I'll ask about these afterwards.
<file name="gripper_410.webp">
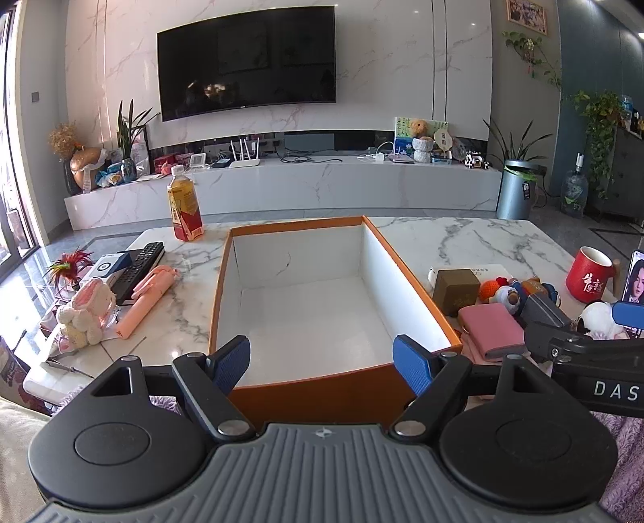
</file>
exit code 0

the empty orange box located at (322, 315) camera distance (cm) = 44.6
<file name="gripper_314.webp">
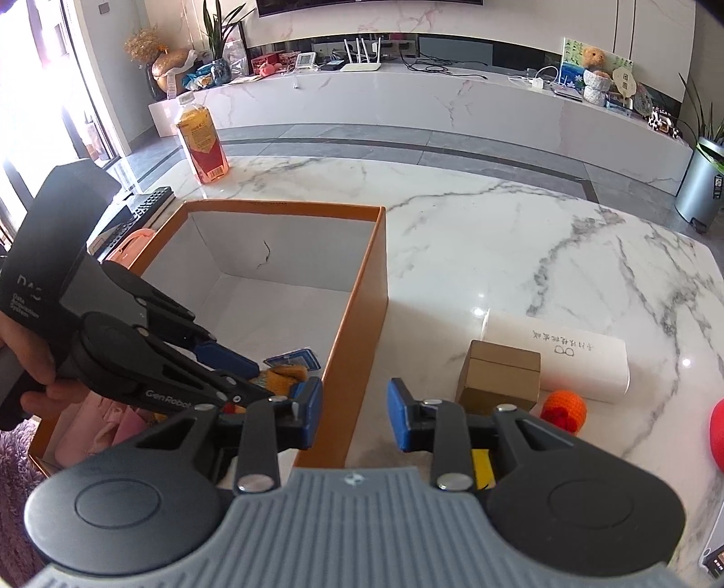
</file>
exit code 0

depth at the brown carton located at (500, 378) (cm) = 22.9
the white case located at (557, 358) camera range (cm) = 26.2
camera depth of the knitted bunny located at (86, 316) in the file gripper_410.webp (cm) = 35.3
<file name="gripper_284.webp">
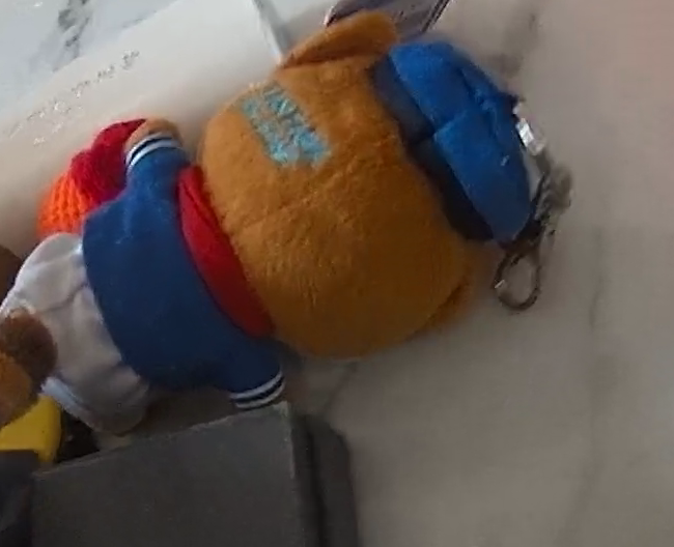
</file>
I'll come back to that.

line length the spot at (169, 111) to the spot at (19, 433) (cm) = 10.5
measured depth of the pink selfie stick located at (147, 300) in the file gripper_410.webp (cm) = 44.7
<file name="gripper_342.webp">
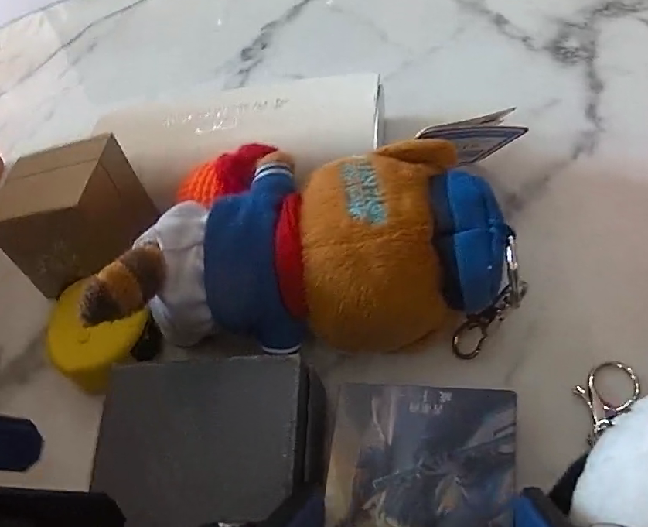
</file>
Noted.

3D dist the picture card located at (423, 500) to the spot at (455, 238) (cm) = 8.0
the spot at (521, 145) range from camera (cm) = 26.6
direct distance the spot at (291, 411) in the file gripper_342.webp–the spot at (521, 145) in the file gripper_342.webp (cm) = 17.4
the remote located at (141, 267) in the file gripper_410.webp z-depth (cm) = 52.5
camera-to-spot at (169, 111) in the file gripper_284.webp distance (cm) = 23.0
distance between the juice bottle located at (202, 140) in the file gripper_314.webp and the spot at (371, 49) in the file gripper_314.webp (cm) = 146.1
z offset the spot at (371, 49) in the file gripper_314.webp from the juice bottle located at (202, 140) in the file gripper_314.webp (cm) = 92.7
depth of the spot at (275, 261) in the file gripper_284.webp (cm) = 16.1
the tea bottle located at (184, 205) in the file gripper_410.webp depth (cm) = 63.5
